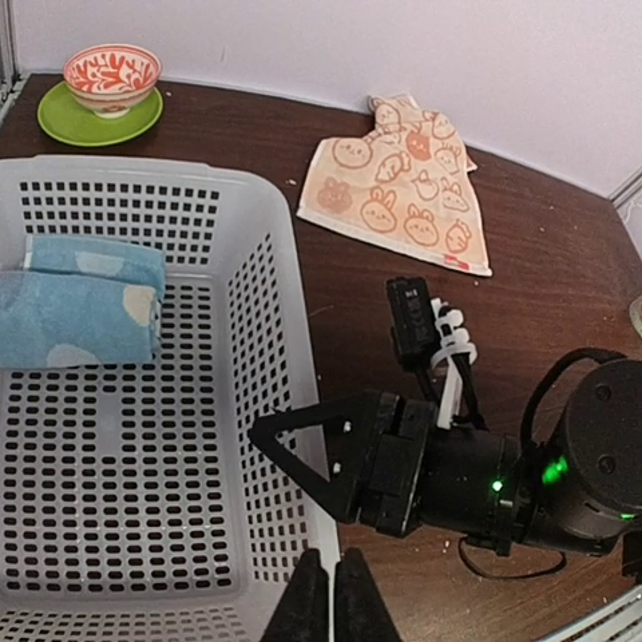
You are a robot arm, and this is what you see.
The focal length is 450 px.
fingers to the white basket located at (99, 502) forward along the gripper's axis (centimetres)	14.3
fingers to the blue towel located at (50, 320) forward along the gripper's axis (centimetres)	19.2
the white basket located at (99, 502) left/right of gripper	left
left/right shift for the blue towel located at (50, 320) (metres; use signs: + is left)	0.199
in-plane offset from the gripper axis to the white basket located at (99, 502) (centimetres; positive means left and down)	16.8, 14.2
